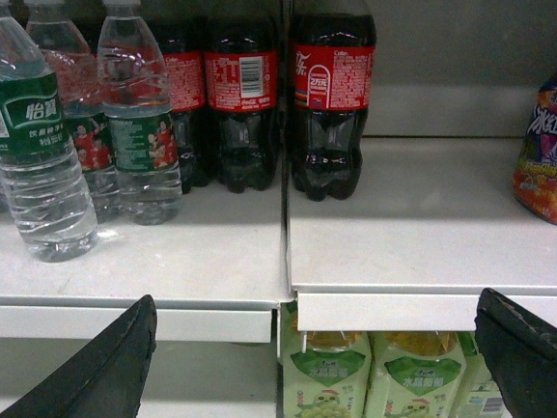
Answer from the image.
The point at (47, 97) closer than the point at (479, 230)? Reply YES or NO. Answer: YES
I want to know how far the point at (479, 230) is from the point at (2, 300). Answer in mm. A rough figure will do. Answer: 435
What's the depth of the point at (28, 268) in this frame? Answer in mm. A rough figure will do. Answer: 338
Work out how far the point at (2, 300) is from the camera's viewpoint. Answer in mm. A rough figure will do. Answer: 310
The point at (226, 292) to the point at (146, 191), how far? Answer in mm. A rough figure will do. Answer: 139
